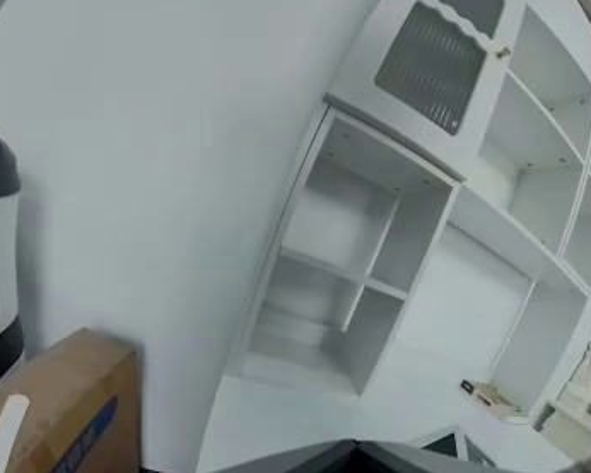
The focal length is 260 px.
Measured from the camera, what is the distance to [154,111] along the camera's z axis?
0.641 meters

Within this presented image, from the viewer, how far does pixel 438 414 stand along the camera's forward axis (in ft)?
1.541

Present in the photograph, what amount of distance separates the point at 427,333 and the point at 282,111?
0.776m

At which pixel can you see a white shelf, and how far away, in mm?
[385, 268], 599 mm

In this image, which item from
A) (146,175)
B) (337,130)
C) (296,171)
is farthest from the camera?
(146,175)

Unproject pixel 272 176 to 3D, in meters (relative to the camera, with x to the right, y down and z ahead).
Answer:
(-0.057, -0.146, 0.660)

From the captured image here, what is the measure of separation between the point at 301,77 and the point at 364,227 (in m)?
0.421

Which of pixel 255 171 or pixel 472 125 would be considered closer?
pixel 472 125

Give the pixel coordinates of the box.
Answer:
(17, 463)

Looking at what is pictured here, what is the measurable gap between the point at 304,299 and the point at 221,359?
292 millimetres

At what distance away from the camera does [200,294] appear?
0.658 m

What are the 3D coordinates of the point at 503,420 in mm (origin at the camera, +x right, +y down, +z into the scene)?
(631, 540, 482)

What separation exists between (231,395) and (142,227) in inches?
18.80

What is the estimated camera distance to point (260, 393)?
1.325 feet

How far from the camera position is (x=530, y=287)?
749mm

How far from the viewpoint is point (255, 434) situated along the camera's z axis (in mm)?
299

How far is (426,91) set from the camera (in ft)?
1.402

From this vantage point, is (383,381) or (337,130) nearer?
(337,130)

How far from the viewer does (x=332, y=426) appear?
0.357 meters
